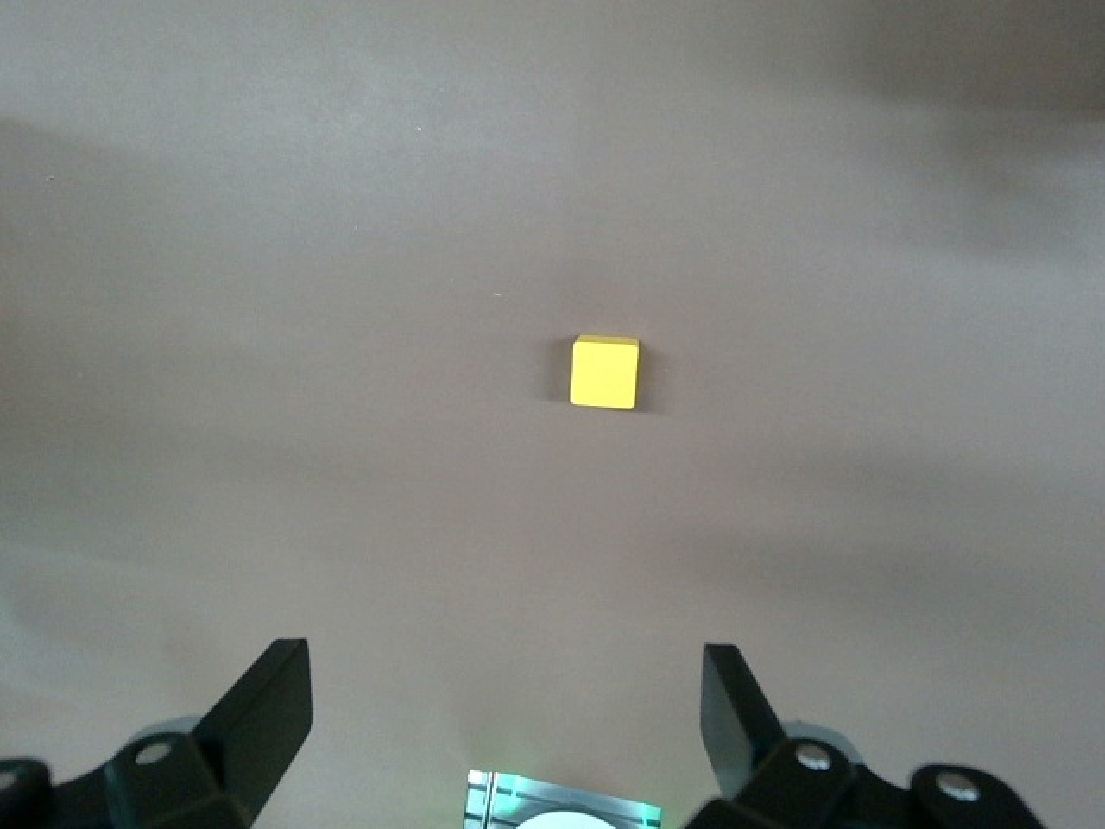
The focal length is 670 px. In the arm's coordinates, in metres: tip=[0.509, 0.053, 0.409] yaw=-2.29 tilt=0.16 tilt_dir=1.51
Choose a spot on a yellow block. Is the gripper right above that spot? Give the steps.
Yellow block: pixel (605, 361)
Spot straight below the gripper: (598, 391)
Gap right in the image ≈ 0.006 m
Gap up in the image ≈ 0.024 m
Image right, in the arm's axes = (cos(yaw), sin(yaw)) = (cos(-2.29), sin(-2.29)) = (-0.659, -0.752)
Image up, in the arm's axes = (-sin(yaw), cos(yaw)) = (0.752, -0.659)
Move = gap right × image right + gap up × image up = 0.006 × (-0.659, -0.752) + 0.024 × (0.752, -0.659) = (0.014, -0.020) m
Target = tip + move = (0.509, 0.053) + (0.014, -0.020) = (0.523, 0.033) m
Distance to move = √(0.014² + (-0.020)²) = 0.024 m
Lined up (within 0.02 m)? 0.024 ≥ 0.02, so no
